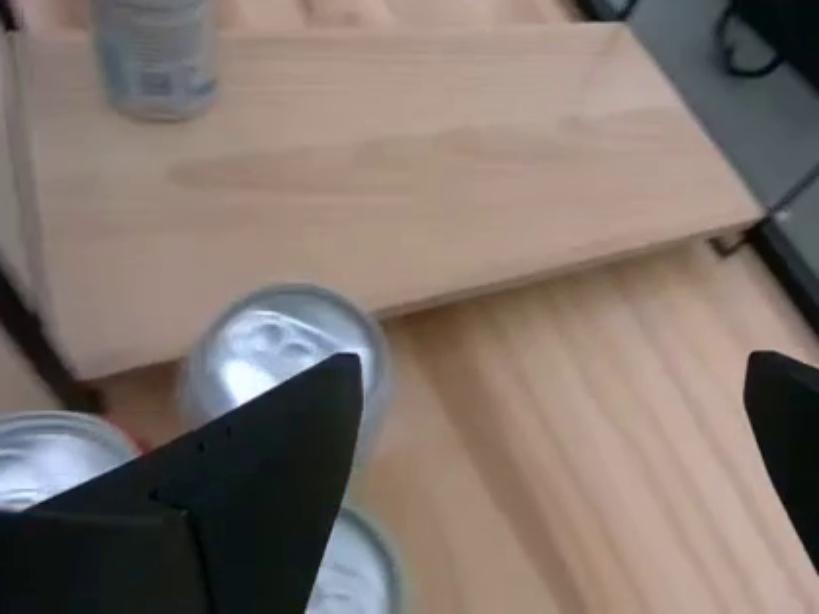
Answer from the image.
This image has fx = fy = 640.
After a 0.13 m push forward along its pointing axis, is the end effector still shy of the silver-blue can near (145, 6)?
yes
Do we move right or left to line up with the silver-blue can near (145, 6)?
Left, no doubt.
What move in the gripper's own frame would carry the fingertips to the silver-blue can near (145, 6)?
It's 0.159 m left, 0.065 m up and 0.187 m forward.
